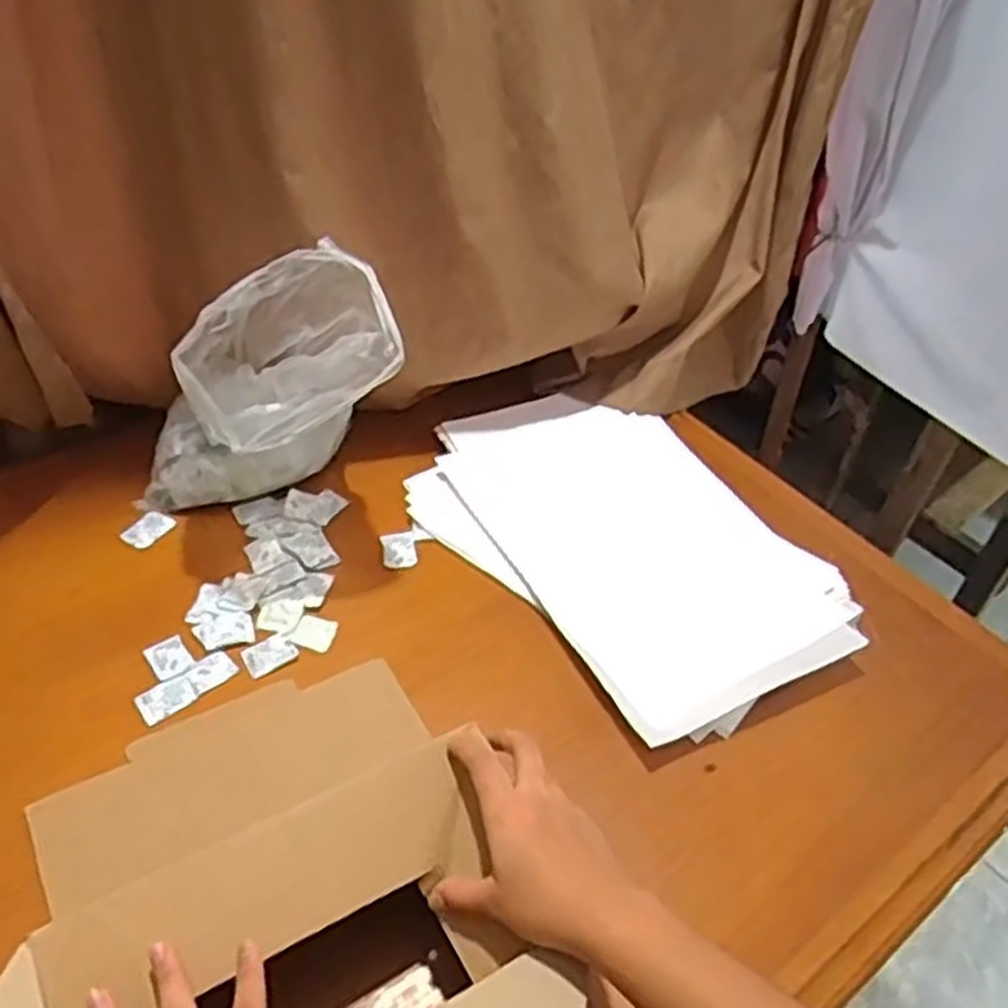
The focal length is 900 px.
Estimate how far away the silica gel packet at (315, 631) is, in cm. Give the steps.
Edge pixels: (287, 633), (330, 647)
Real size ≈ 3.7 cm
Size in pixels = √((330 - 287)² + (647 - 633)²) = 45 px
Depth = focal length × real size / size in pixels = 900 × 3.7 / 45 = 74.0 cm
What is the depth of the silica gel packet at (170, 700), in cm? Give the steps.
Edge pixels: (139, 715), (191, 684)
Real size ≈ 4.6 cm
Size in pixels = √((191 - 139)² + (715 - 684)²) = 61 px
Depth = focal length × real size / size in pixels = 900 × 4.6 / 61 = 67.9 cm
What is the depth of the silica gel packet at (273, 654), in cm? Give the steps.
Edge pixels: (247, 671), (295, 645)
Real size ≈ 4.3 cm
Size in pixels = √((295 - 247)² + (671 - 645)²) = 55 px
Depth = focal length × real size / size in pixels = 900 × 4.3 / 55 = 70.4 cm
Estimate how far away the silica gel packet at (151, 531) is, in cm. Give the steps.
Edge pixels: (129, 546), (167, 514)
Real size ≈ 4.4 cm
Size in pixels = √((167 - 129)² + (546 - 514)²) = 50 px
Depth = focal length × real size / size in pixels = 900 × 4.4 / 50 = 79.2 cm
